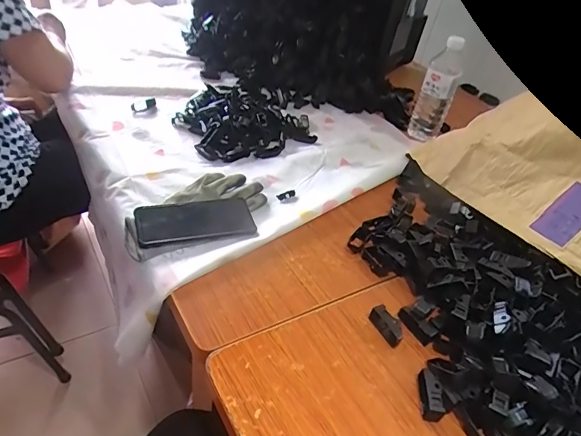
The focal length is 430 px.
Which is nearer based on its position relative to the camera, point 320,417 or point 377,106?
point 320,417

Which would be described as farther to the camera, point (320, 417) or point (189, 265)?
point (189, 265)

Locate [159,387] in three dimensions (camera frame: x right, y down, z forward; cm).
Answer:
(-32.7, 42.2, 107.0)

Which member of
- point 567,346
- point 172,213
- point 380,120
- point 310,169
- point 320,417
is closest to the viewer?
point 320,417

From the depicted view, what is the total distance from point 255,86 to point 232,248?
0.506 metres

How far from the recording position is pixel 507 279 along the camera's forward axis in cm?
55.6

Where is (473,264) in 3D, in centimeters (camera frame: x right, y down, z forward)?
(24.8, 6.3, 58.2)

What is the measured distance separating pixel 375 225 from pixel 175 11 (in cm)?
104.9

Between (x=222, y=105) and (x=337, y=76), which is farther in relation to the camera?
(x=337, y=76)

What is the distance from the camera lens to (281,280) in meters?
0.560

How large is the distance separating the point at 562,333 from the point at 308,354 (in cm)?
30.0

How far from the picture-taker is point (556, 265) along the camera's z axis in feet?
1.844

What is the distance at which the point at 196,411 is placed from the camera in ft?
1.913

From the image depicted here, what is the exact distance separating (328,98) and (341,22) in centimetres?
18.6

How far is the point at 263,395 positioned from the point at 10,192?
583 mm

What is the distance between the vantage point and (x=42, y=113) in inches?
38.14

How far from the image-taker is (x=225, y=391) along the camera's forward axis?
436 millimetres

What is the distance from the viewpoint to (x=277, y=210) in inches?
25.99

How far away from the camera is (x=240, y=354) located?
1.541 ft

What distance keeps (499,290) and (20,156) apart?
802mm

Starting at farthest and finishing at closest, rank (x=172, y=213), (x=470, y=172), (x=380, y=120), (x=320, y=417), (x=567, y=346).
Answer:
(x=380, y=120), (x=470, y=172), (x=172, y=213), (x=567, y=346), (x=320, y=417)

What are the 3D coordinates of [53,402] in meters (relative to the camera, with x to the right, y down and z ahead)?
(-0.563, 0.437, 1.017)

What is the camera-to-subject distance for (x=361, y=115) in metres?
0.972
